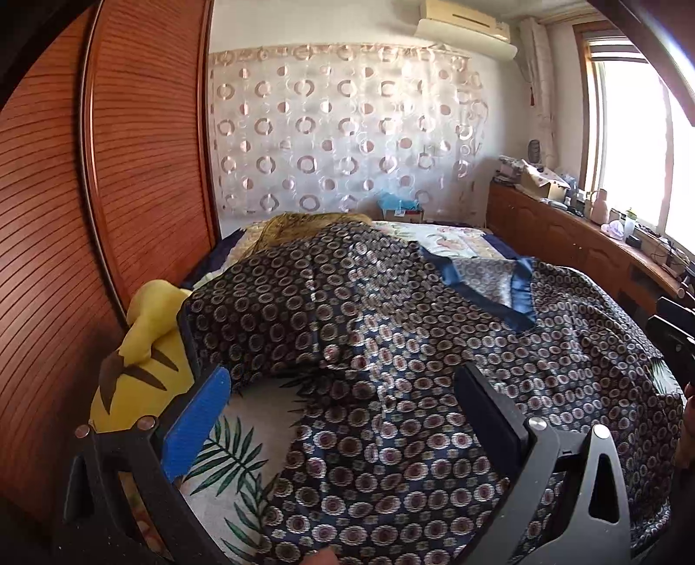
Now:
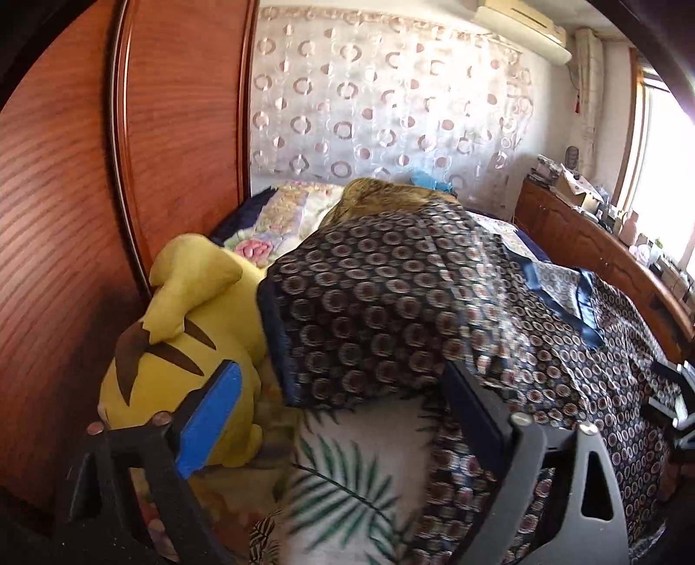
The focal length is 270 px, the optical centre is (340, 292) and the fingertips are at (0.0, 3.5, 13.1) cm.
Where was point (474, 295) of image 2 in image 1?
[334, 297]
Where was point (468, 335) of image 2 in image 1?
[317, 329]
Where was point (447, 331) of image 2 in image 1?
[299, 327]
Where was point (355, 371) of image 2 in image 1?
[239, 364]
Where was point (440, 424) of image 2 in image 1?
[306, 406]
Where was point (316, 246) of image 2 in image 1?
[222, 277]
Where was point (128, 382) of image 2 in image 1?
[109, 396]
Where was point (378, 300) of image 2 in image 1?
[248, 309]
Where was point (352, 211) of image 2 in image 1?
[270, 244]
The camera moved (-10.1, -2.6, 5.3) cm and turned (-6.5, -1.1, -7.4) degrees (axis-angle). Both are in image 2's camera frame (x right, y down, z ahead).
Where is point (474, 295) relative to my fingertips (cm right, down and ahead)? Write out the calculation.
In image 1: (334, 297)
Lens distortion: too large to triangulate
Estimated depth ≈ 18.6 cm
Right of the camera ≈ 10.2 cm
Down from the camera ≈ 0.2 cm
Offset = (right, down, depth) - fingertips = (10.2, 0.2, 18.6) - (0.0, 3.5, 13.1) = (10.2, -3.3, 5.5) cm
Would the fingertips close on that exact spot? no
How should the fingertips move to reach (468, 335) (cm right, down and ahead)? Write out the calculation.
In image 1: (317, 329)
Lens distortion: too large to triangulate
Estimated depth ≈ 16.4 cm
Right of the camera ≈ 8.5 cm
Down from the camera ≈ 2.8 cm
Offset = (right, down, depth) - fingertips = (8.5, 2.8, 16.4) - (0.0, 3.5, 13.1) = (8.5, -0.7, 3.3) cm
Would the fingertips close on that exact spot? no
